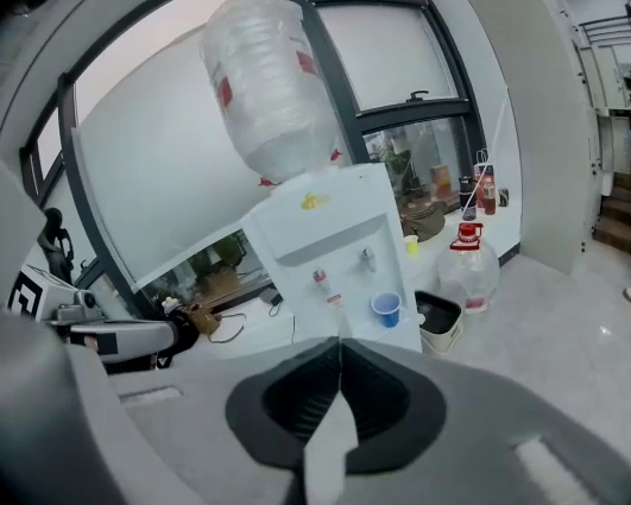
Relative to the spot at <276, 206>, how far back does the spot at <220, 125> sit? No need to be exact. about 44cm
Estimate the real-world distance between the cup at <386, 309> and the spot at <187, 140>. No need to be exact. about 117cm
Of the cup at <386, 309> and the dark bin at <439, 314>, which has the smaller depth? the cup
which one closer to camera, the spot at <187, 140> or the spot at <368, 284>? the spot at <368, 284>
